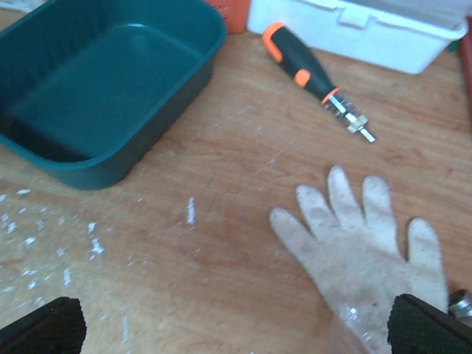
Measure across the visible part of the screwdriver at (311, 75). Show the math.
Actual span ≈ 18.4 cm
Edge pixels: (268, 28), (372, 143)
Apparent span = √((372 - 268)² + (143 - 28)²) = 155 px
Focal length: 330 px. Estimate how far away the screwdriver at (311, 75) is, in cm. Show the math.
Distance from the camera = focal length · actual span / apparent span = 330 · 18.4 / 155 = 39.2 cm
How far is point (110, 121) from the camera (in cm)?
33.9
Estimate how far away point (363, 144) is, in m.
0.377
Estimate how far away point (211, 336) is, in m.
0.267
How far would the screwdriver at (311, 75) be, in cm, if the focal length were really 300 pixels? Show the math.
Distance from the camera = focal length · actual span / apparent span = 300 · 18.4 / 155 = 35.6 cm
